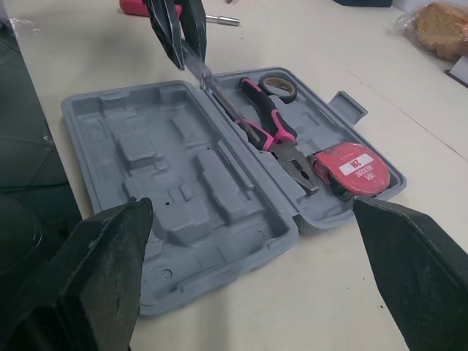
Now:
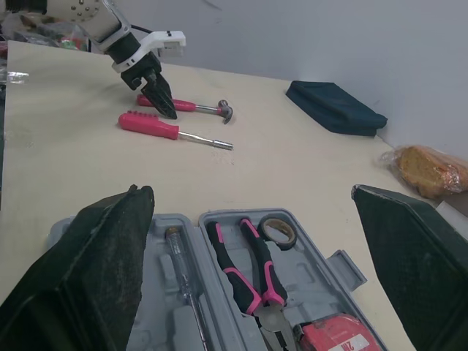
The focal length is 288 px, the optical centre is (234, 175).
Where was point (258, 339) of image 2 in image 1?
[277, 167]
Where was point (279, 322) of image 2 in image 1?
[293, 154]
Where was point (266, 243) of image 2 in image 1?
[269, 96]
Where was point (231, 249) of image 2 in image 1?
[237, 106]
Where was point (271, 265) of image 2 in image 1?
[277, 113]
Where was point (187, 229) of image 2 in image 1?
[191, 92]
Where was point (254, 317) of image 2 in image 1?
[270, 152]
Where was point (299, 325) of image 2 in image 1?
[311, 155]
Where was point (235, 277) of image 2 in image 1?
[246, 125]
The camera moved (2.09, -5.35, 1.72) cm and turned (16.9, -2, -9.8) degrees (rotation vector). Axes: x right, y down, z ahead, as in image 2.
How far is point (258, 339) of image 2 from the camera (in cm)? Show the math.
Match in image 1: (277, 167)
Lens distortion: small
Without the rotation = (277, 167) rotated by (-16.9, 2, 9.8) degrees = (283, 262)
Shift in y = 262 − 339 = -77 px
Pixels from centre = 262 − 175 = 87 px
Depth = (focal length × move down − pixels from centre × move ahead) ÷ shift = (288 × (-5.35) − 87 × 1.72) ÷ (-77) = (-1540.8 − 149.64) ÷ (-77) = -1690.44 ÷ (-77) = 22.0 cm
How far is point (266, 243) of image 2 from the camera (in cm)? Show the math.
Match in image 1: (269, 96)
Lens distortion: small
Without the rotation = (269, 96) rotated by (-16.9, 2, 9.8) degrees = (283, 190)
Shift in y = 190 − 243 = -53 px
Pixels from centre = 190 − 175 = 15 px
Depth = (focal length × move down − pixels from centre × move ahead) ÷ shift = (288 × (-5.35) − 15 × 1.72) ÷ (-53) = (-1540.8 − 25.8) ÷ (-53) = -1566.6 ÷ (-53) = 29.6 cm
